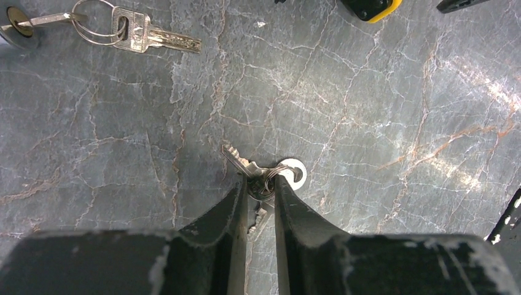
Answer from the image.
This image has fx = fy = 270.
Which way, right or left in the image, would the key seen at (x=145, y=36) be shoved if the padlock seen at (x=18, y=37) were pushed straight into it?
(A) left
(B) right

(B) right

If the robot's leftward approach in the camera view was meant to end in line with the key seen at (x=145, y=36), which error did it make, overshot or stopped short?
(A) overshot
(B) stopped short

(B) stopped short

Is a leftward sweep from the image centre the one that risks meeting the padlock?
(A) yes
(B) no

(A) yes

